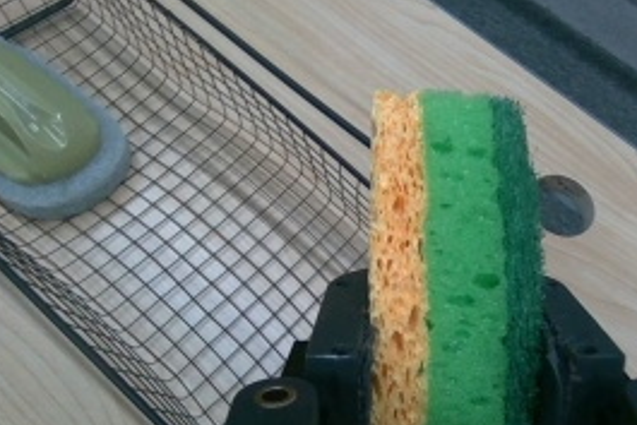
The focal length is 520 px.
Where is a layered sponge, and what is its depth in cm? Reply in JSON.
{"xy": [453, 190], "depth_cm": 8.2}
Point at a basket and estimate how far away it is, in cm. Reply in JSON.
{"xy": [176, 279], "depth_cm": 30.4}
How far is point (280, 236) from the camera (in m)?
0.325
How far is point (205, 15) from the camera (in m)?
0.341
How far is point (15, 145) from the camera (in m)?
0.287
